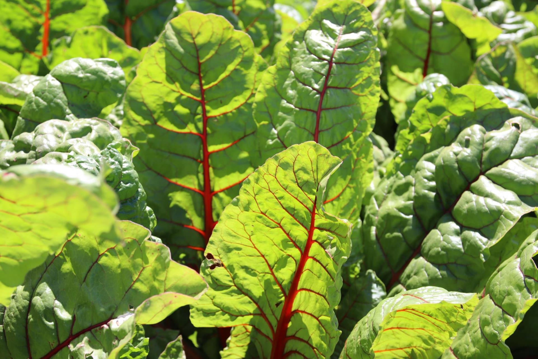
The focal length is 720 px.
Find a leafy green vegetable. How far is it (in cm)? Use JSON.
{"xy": [194, 123], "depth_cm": 77.5}
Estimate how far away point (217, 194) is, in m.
0.792
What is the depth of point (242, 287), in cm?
69.2
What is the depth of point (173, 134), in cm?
77.3
